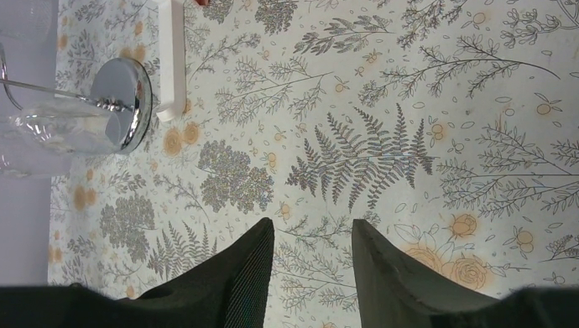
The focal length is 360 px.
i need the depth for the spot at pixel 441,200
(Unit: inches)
12 inches
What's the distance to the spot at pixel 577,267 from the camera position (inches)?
9 inches
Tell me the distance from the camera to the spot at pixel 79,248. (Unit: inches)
26 inches
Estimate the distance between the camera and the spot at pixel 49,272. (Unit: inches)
29 inches
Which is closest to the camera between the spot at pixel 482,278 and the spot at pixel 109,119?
the spot at pixel 482,278
